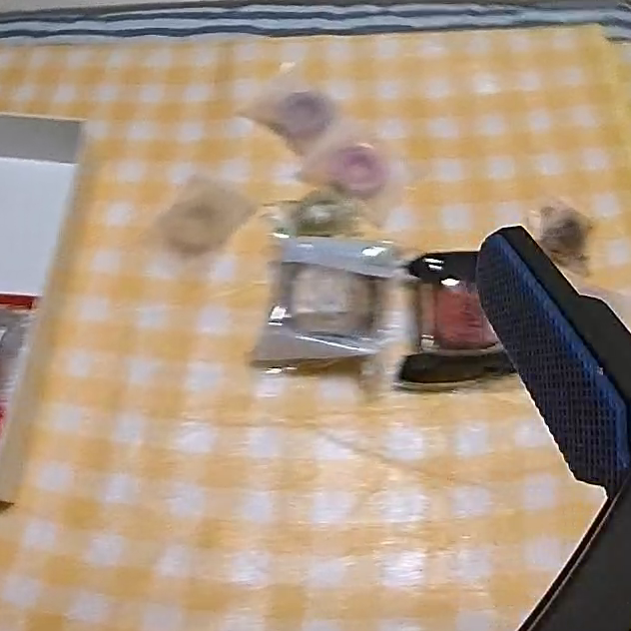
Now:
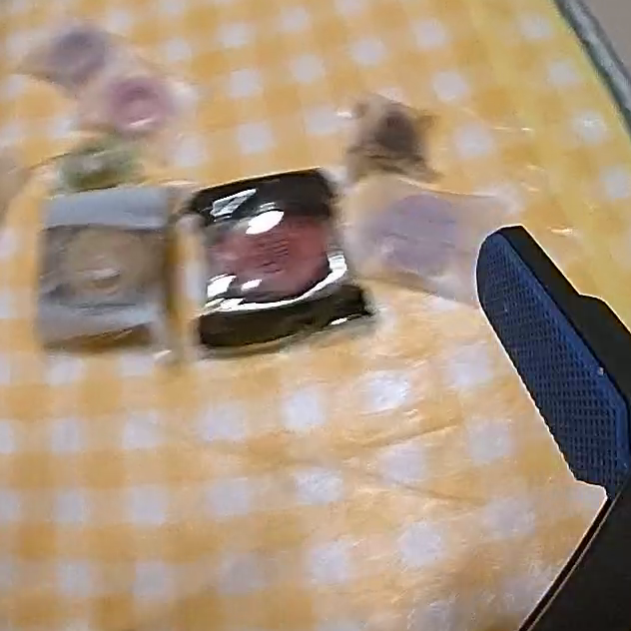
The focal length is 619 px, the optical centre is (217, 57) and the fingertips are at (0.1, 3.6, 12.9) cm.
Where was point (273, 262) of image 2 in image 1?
[474, 319]
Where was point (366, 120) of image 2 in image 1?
[550, 220]
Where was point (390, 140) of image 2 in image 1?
[567, 239]
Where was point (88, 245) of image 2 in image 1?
[317, 282]
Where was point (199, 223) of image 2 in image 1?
[410, 279]
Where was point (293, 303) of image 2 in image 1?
[484, 353]
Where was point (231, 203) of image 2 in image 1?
[445, 267]
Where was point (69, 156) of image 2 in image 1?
[300, 203]
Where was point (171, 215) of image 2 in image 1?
[391, 269]
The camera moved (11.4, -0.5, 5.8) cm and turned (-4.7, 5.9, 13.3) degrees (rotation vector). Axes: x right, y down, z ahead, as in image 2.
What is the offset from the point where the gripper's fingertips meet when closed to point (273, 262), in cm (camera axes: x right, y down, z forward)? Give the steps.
In image 1: (474, 319)
Lens distortion: too large to triangulate
Depth by eye ≈ 26.9 cm
Right of the camera ≈ 2.6 cm
Down from the camera ≈ 9.3 cm
From the fingertips = (right, down, depth) - fingertips = (2.6, 9.3, 26.9) - (0.1, 3.6, 12.9) = (2.5, 5.7, 14.0) cm
Between the fingers? no
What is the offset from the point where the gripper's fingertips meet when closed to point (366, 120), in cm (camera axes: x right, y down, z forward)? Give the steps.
In image 1: (550, 220)
Lens distortion: too large to triangulate
Depth by eye ≈ 31.1 cm
Right of the camera ≈ 7.7 cm
Down from the camera ≈ 3.2 cm
From the fingertips = (right, down, depth) - fingertips = (7.7, 3.2, 31.1) - (0.1, 3.6, 12.9) = (7.6, -0.4, 18.2) cm
Between the fingers? no
